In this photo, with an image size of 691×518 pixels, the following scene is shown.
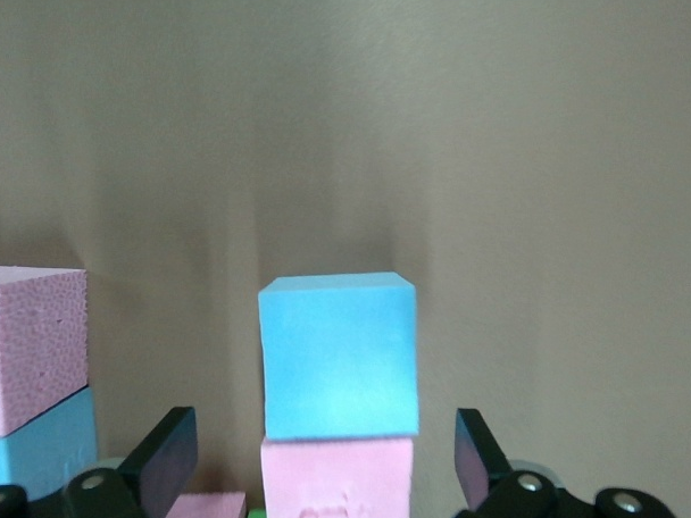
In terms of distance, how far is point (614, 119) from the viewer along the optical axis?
0.225 m

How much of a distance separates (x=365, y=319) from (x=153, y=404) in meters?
0.138

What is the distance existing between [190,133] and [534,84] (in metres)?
0.176

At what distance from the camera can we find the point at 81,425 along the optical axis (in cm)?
21.5

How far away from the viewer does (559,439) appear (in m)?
0.234

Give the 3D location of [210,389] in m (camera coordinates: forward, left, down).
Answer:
(0.228, 0.070, 0.068)

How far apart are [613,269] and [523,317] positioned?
0.054 meters

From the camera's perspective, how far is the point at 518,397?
9.13 inches

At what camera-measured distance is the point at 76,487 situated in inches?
4.04

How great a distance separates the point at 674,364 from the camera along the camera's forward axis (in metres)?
0.233

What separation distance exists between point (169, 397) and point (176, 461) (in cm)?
10.1

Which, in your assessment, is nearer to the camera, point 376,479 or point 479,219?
point 376,479

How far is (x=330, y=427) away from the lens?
6.36 inches

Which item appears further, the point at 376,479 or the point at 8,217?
the point at 8,217

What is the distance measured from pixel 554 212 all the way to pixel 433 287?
0.074 m

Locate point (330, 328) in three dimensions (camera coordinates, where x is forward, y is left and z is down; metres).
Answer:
(0.159, 0.006, 0.025)

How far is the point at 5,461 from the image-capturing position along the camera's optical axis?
0.167 metres

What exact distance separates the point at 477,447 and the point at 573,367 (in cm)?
13.9

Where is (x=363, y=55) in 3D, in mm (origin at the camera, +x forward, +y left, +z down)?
(220, -9, -102)

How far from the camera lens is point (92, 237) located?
22.2 centimetres
